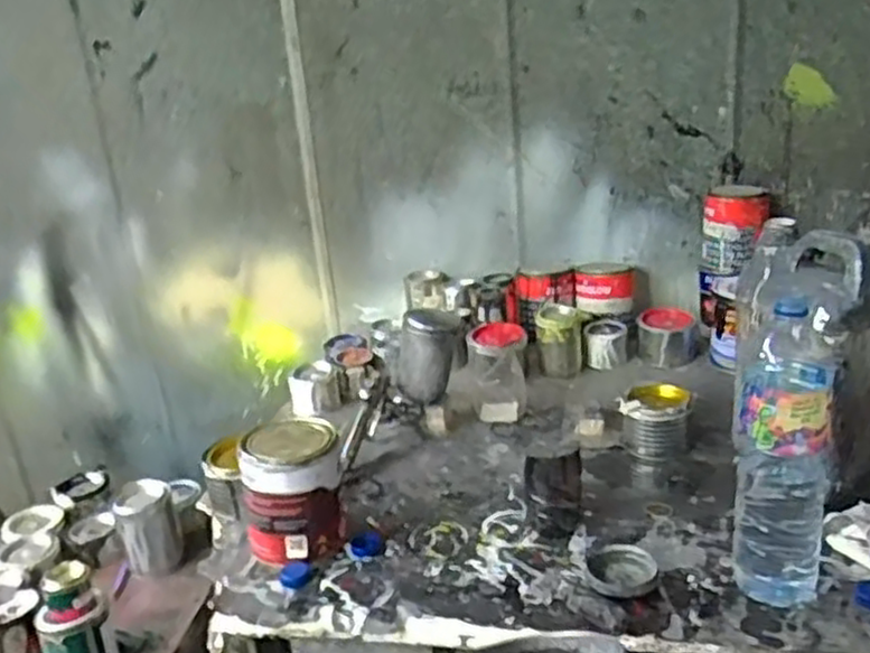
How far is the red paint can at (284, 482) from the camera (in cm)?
94.3
